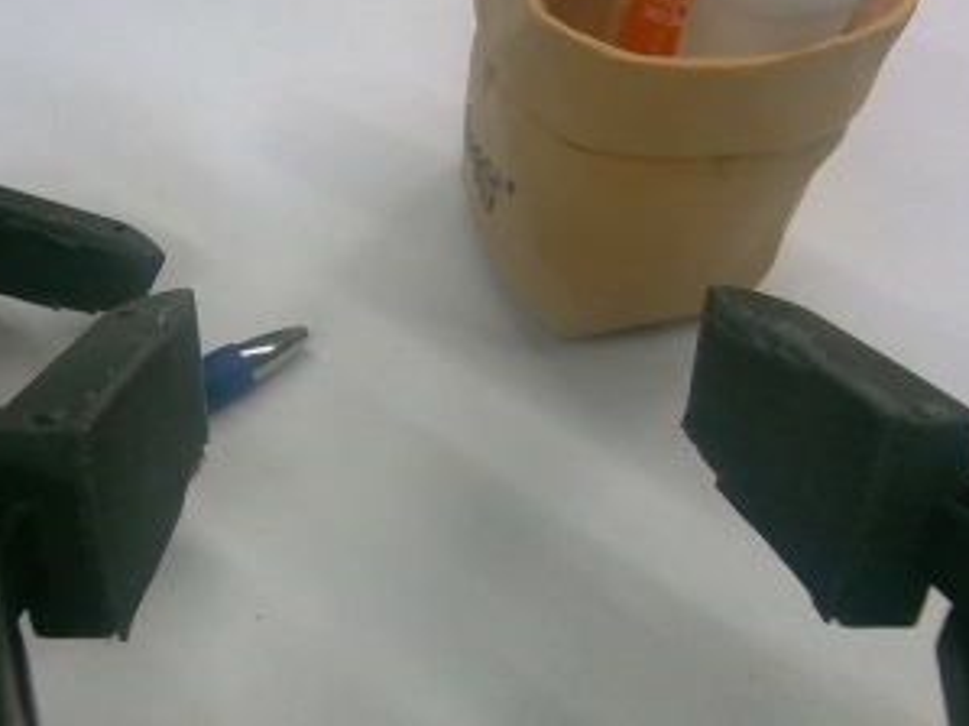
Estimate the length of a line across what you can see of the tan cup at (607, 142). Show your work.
Real span: about 6.8 cm
Edge pixels: (468, 142), (837, 142)
Span in pixels = 837 - 468 = 369 px
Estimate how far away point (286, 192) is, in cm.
19.9
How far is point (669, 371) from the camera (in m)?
0.160
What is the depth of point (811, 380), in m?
0.077
